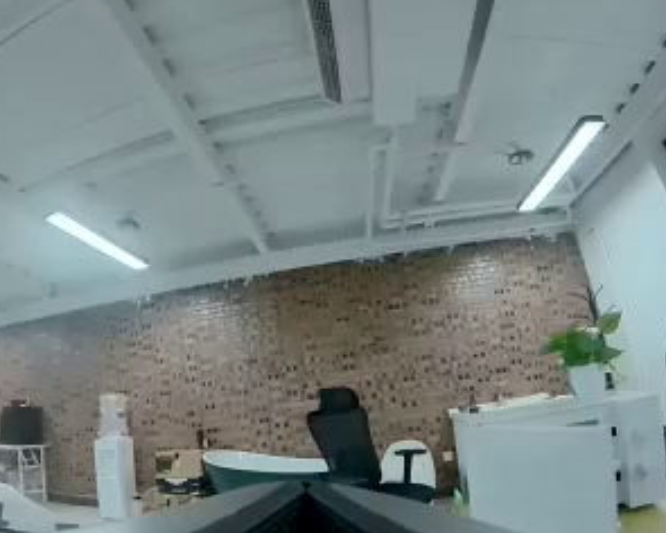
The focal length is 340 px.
Measured from the camera, the spot at pixel column 53, row 376 is 11 ft away.
For the spot at pixel column 86, row 118 versus the microwave @ column 567, row 470, closer to the camera is the microwave @ column 567, row 470.
As for the spot at pixel column 540, row 306 and the spot at pixel column 249, row 120, the farther away is the spot at pixel column 540, row 306.
Relative to the camera, the spot at pixel column 488, row 315 sits at a depth of 11 ft.
The depth at the spot at pixel column 314, row 143 is 9 ft.
From the viewpoint of this photo, the spot at pixel column 75, row 504 is 9 ft away.
